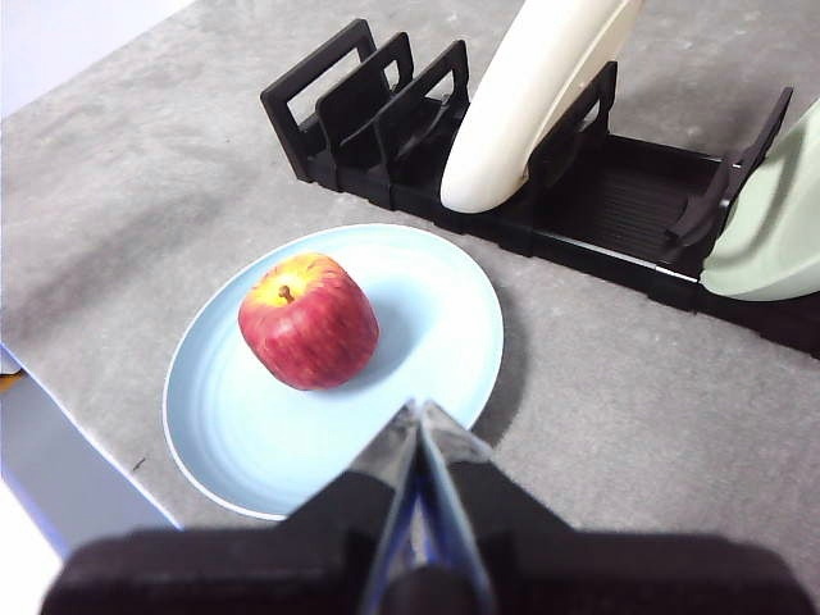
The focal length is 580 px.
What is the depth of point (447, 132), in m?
0.469
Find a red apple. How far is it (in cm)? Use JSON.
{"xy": [306, 320], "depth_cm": 29.2}
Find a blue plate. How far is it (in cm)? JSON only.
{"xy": [423, 320], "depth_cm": 35.5}
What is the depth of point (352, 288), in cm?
31.1
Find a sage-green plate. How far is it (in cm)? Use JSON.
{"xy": [774, 217], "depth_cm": 33.7}
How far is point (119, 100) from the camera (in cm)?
65.5
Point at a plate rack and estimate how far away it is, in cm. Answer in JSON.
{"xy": [383, 117], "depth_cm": 38.6}
